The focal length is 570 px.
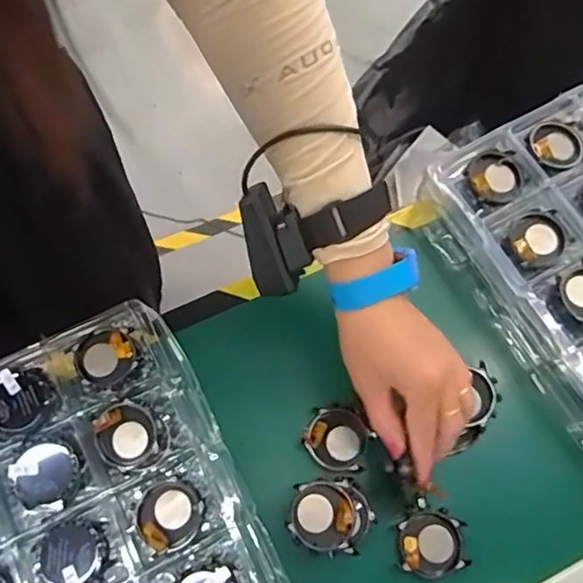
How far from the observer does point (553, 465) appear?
45.5cm

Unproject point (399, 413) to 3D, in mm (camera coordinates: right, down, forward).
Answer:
(71, 81, 374)

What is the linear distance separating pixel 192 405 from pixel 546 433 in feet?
0.938

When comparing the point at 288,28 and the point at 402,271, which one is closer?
the point at 288,28

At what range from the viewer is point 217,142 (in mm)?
1330

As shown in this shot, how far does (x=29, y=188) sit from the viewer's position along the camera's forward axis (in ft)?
2.006

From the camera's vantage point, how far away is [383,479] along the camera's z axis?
1.366ft

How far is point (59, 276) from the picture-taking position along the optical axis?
641 millimetres

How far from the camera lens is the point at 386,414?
0.373 metres

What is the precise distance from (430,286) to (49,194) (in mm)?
417

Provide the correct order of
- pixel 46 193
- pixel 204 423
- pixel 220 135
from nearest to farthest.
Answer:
pixel 204 423, pixel 46 193, pixel 220 135

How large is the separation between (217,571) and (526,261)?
318 mm

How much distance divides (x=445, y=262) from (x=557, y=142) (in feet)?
0.457

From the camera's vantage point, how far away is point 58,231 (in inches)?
24.89

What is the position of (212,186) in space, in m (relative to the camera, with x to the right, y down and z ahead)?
(-0.187, -0.247, 1.342)

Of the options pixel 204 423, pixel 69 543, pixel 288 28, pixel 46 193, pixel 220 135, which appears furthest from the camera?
pixel 220 135

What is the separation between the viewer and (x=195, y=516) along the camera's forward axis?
38.2cm

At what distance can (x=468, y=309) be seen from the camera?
18.90 inches

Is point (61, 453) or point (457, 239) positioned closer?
point (61, 453)

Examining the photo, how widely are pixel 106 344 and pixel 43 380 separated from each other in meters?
0.051

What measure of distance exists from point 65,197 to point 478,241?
44.0 centimetres

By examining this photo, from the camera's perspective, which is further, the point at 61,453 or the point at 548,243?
the point at 548,243

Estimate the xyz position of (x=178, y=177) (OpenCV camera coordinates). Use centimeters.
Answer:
(-26.6, -26.7, 133.7)
